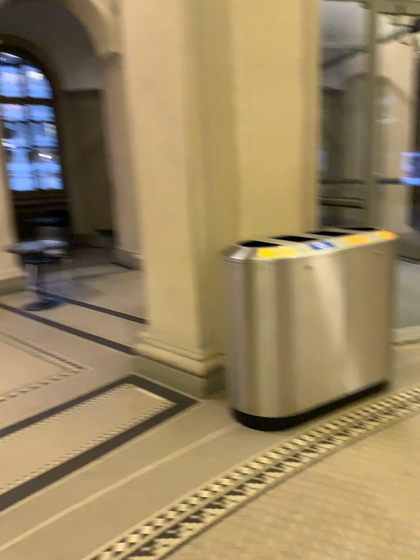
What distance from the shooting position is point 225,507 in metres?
1.98

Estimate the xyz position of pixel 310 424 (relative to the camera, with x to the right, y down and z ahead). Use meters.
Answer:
(0.56, 0.83, 2.57)

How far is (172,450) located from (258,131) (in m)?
1.96

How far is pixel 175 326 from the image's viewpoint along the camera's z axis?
3.08m

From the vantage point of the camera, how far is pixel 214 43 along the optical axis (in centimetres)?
269

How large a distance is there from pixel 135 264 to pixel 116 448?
4.16 ft

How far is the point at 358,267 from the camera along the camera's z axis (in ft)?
9.04

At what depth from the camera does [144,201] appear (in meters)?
2.99

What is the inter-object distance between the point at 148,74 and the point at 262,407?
2031 millimetres

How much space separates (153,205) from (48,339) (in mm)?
1869

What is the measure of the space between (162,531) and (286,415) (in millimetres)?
1002

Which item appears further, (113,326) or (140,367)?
(113,326)

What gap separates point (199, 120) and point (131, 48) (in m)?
0.60

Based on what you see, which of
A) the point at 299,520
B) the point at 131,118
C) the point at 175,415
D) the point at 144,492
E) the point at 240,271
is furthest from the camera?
the point at 131,118

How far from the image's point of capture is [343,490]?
2043 millimetres

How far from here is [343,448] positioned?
92.4 inches

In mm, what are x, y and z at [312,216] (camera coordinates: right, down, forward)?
(795, -439, 3562)

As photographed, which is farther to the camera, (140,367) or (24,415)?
(140,367)

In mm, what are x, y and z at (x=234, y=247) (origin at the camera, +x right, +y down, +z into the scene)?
(134, -143, 2498)

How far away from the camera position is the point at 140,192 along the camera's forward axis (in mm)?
3020

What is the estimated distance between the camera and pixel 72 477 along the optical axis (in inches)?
87.6

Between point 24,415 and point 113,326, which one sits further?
point 113,326

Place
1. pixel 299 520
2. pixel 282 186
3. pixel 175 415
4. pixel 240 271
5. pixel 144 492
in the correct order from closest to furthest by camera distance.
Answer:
pixel 299 520
pixel 144 492
pixel 240 271
pixel 175 415
pixel 282 186
